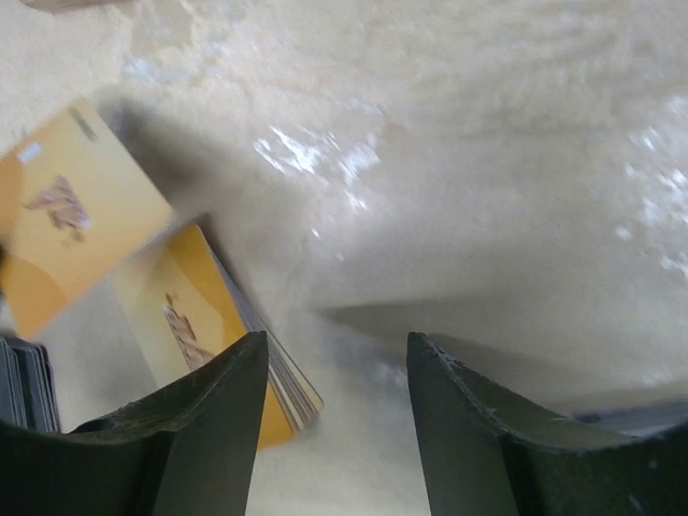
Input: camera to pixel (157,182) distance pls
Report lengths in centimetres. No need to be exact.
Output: about 18 centimetres
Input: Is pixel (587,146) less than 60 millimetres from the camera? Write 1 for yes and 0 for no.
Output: 0
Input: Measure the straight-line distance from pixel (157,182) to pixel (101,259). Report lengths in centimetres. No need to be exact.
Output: about 6 centimetres
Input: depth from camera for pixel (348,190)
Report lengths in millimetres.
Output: about 153 millimetres
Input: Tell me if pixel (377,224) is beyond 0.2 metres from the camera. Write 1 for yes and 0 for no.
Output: 0
